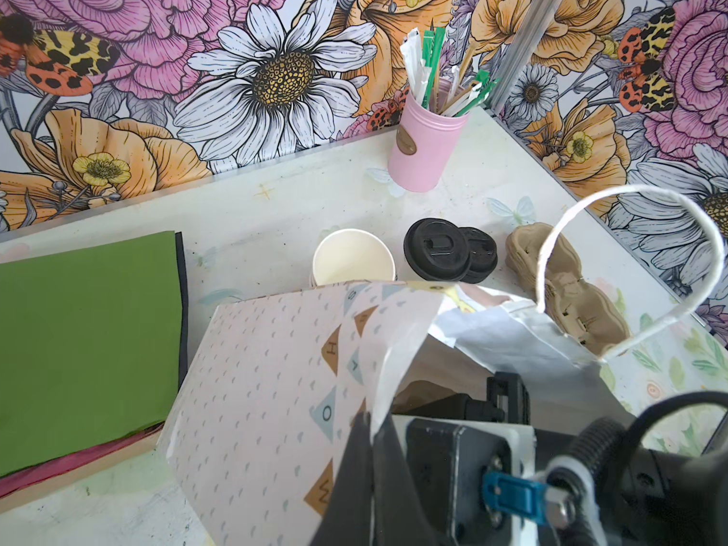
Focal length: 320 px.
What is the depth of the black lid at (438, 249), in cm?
40.5
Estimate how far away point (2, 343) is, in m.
0.328
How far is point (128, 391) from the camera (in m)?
0.318
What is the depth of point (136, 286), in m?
0.364
